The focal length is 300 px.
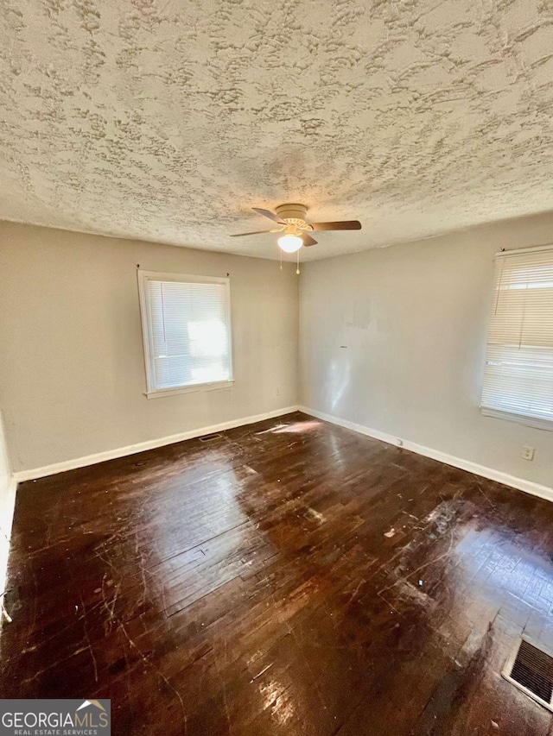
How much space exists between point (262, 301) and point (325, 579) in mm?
3459

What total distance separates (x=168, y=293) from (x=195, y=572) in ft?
9.26

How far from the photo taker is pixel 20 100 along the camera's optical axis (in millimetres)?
1141

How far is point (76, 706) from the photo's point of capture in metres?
1.21

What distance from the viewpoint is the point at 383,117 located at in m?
1.27

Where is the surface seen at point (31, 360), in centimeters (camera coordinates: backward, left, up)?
(-280, 231, 7)

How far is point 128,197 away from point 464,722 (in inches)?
129

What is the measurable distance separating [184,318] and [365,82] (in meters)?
3.01

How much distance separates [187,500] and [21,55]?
2.73m

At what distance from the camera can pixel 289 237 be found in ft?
7.19

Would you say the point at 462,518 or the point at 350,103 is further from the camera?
the point at 462,518

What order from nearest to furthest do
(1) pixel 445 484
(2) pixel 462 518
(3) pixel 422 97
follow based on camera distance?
1. (3) pixel 422 97
2. (2) pixel 462 518
3. (1) pixel 445 484

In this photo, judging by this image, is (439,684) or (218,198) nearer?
(439,684)

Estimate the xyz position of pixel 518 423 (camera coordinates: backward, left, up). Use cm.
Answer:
(-274, -223, -51)

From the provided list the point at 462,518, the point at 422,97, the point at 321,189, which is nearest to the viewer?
the point at 422,97

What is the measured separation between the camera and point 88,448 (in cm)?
320

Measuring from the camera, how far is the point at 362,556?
1.99 meters

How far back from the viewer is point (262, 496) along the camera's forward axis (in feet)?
8.71

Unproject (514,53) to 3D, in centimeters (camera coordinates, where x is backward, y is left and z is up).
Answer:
(-95, -76, 101)

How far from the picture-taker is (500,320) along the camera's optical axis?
2.76 meters

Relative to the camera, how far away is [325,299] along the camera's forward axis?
4.38 meters

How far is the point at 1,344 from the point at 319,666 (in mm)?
3358
